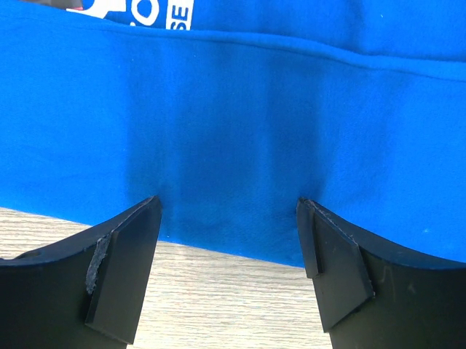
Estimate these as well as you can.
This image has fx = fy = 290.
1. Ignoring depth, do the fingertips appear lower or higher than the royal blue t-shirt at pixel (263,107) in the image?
lower
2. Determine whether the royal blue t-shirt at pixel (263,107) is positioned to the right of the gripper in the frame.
yes
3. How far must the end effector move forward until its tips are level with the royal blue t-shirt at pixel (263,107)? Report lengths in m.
0.035
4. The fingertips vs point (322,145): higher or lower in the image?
lower
